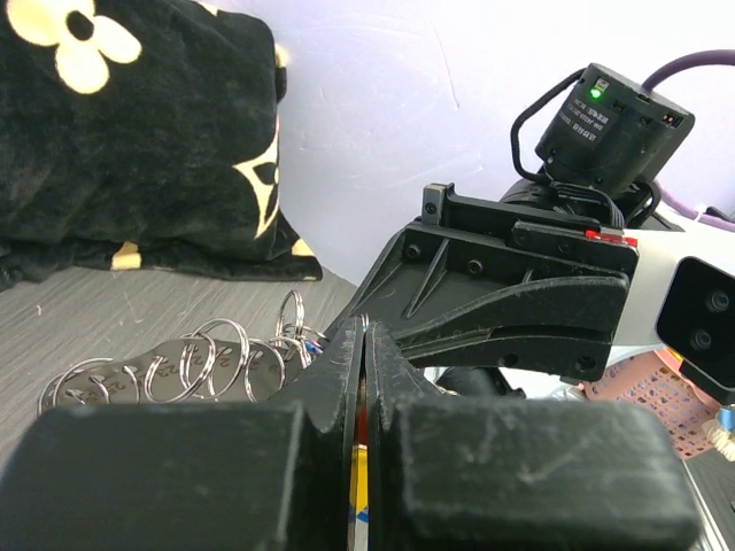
Is the spot at (536, 77) at a shallower depth than the spot at (130, 339)? Answer yes or no.
no

How far does the spot at (694, 413) sit from the spot at (130, 339), in inches? Tell me briefly.
About 33.6 inches.

What's the camera's distance to the spot at (318, 28), in inches? Tell me briefly.
About 24.7 inches from the camera.

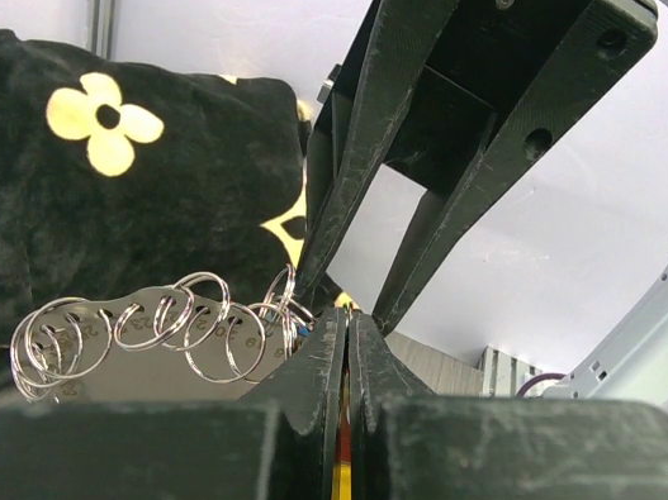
Is the spot at (529, 27) at a shallower depth than the spot at (295, 217)? Answer yes or no.
yes

How far does the spot at (546, 4) sit from the spot at (529, 27), in inches? Tell me briefly.
About 0.3 inches.

What's the camera's distance to the spot at (453, 336), in inches? Tell me briefly.
About 30.8 inches from the camera.

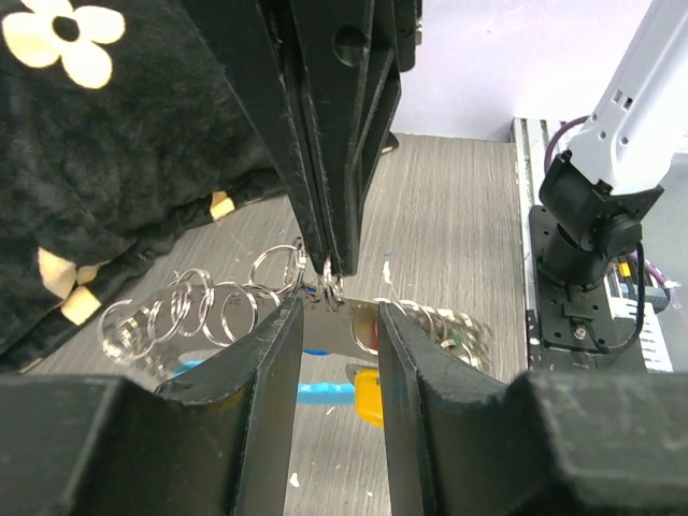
Is the spot at (176, 304) at a shallower depth than the spot at (84, 195)? Answer yes or no.
yes

How far does the spot at (583, 130) sit from the spot at (223, 307), in inches? Tell me briefly.
About 13.3 inches.

What's the camera's distance to the spot at (38, 36), in inches? Tell me briefly.
About 14.7 inches from the camera.

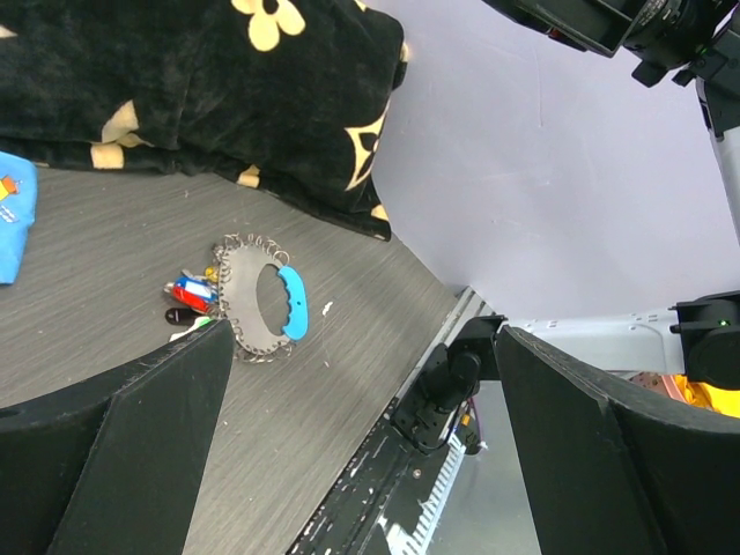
Is the spot at (12, 298) at a shallower depth than the spot at (202, 193)? Answer yes or no.
yes

How far does the spot at (205, 459) sit from the spot at (202, 193), in inches? Tell me briefly.
About 22.4 inches.

What's the camera's distance to the spot at (430, 105), in inches? Tell me briefly.
About 31.7 inches from the camera.

